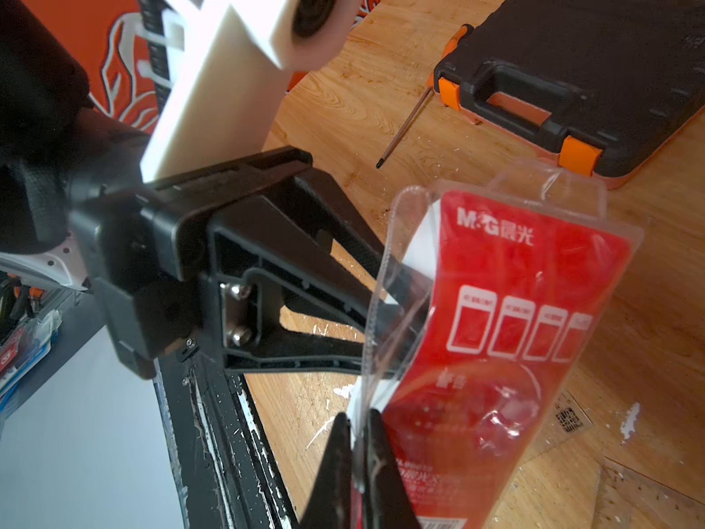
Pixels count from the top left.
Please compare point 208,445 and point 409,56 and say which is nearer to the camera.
Point 208,445.
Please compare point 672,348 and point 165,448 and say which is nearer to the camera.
Point 672,348.
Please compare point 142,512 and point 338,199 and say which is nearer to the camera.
Point 338,199.
